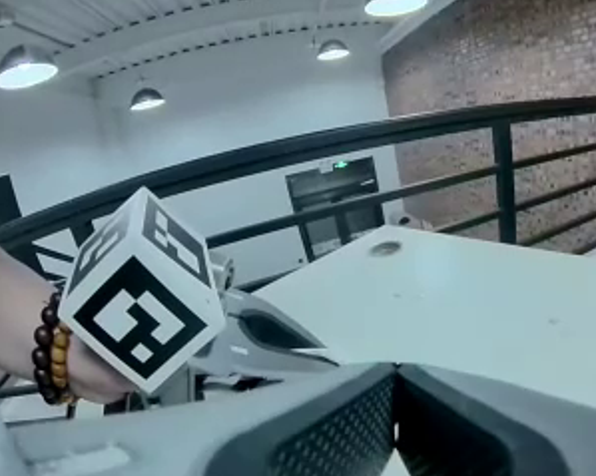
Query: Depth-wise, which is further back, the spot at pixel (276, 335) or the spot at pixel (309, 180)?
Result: That's the spot at pixel (309, 180).
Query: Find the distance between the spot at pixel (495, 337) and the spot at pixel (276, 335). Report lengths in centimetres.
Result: ~20.4 centimeters
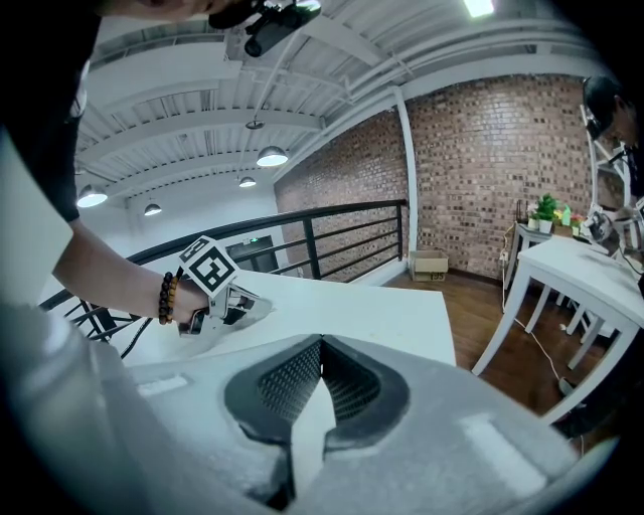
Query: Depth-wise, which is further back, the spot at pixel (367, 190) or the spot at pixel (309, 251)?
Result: That's the spot at pixel (367, 190).
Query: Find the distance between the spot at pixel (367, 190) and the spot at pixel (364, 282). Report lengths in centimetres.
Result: ~159.6 centimeters
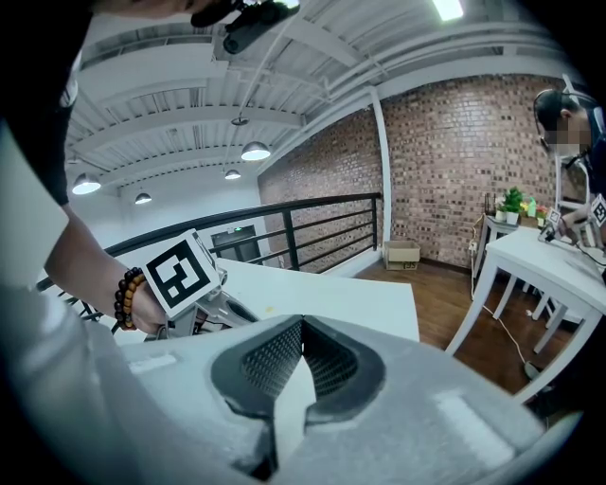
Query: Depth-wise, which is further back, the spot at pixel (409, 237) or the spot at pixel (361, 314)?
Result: That's the spot at pixel (409, 237).
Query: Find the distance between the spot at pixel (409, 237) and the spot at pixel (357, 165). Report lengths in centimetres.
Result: ~137.1 centimeters
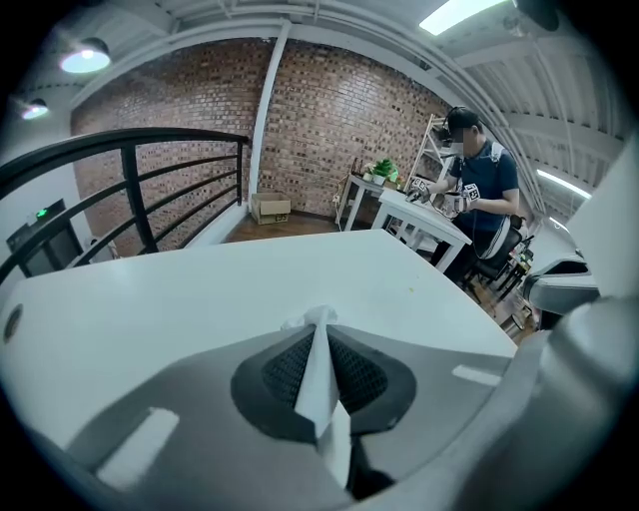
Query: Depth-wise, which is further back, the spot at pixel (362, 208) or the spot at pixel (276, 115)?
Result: That's the spot at pixel (362, 208).
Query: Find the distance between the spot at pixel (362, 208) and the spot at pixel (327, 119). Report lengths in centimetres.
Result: ~129.0 centimeters
